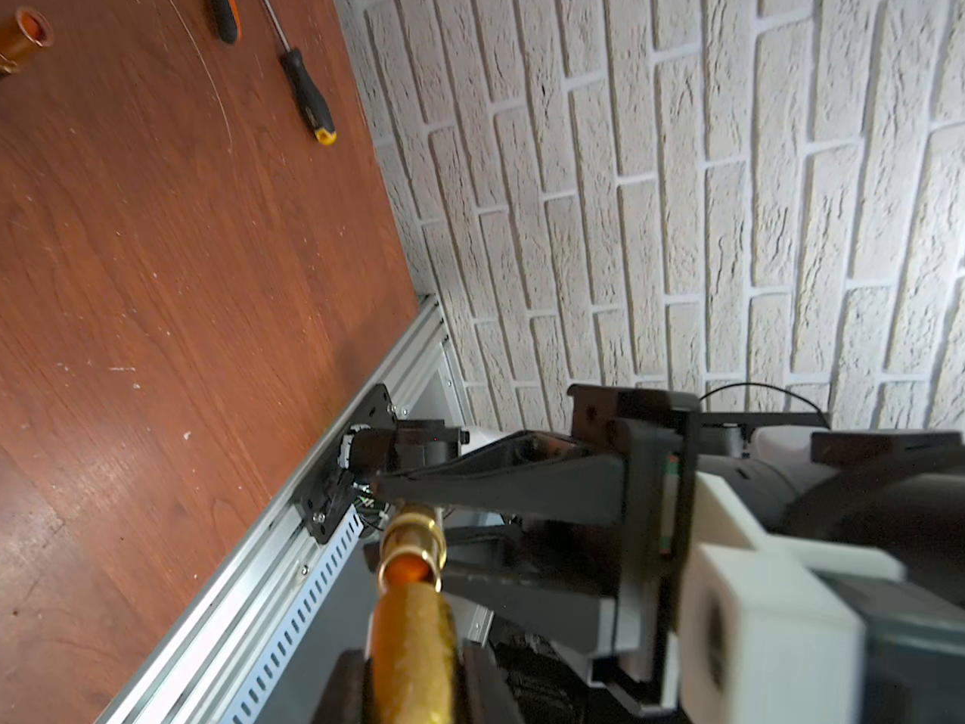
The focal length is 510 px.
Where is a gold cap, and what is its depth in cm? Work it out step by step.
Location: (414, 694)
Edge pixels: (371, 699), (458, 699)
Size in pixels = 458 - 371 = 87 px
Real size: about 1.3 cm
Distance = focal length * real size / size in pixels = 510 * 1.3 / 87 = 7.6 cm
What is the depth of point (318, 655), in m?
0.529
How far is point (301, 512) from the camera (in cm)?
51.3
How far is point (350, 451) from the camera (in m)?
0.561
